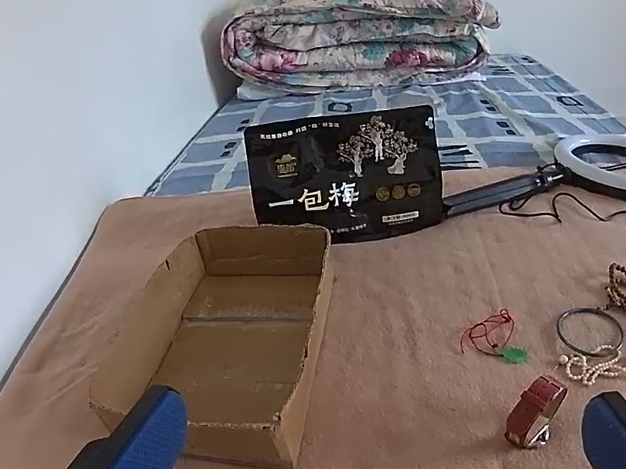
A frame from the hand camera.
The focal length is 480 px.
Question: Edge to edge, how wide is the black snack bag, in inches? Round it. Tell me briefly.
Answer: For the black snack bag, the width is 6 inches.

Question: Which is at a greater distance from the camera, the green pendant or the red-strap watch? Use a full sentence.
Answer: Checking the green pendant against the red-strap watch, the farther from the camera turns out to be the green pendant.

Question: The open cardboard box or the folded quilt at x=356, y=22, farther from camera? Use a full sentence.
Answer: Between the open cardboard box and the folded quilt, the more distant from the lens is the folded quilt.

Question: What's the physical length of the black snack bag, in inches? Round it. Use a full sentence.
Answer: The longest visible dimension of the black snack bag is 9 inches.

